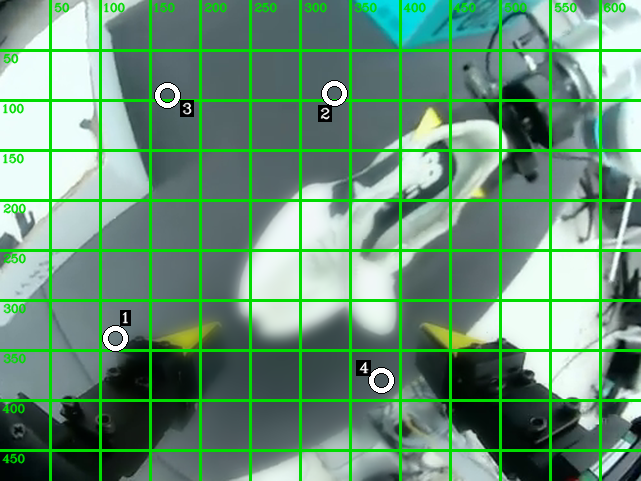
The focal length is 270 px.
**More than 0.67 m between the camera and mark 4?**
no

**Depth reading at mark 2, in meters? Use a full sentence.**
The estimated depth of mark 2 from the camera is 0.288 m.

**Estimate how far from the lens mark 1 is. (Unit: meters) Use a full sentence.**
From the lens, mark 1 is about 0.236 m away.

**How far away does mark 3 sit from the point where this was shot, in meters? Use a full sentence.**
Mark 3 is at a depth of 0.250 m.

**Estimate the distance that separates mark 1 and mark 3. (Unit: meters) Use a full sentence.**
Going straight from mark 1 to mark 3 covers 0.293 m.

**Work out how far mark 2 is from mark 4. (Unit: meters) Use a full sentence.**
distance from mark 2 to mark 4 is roughly 0.351 m

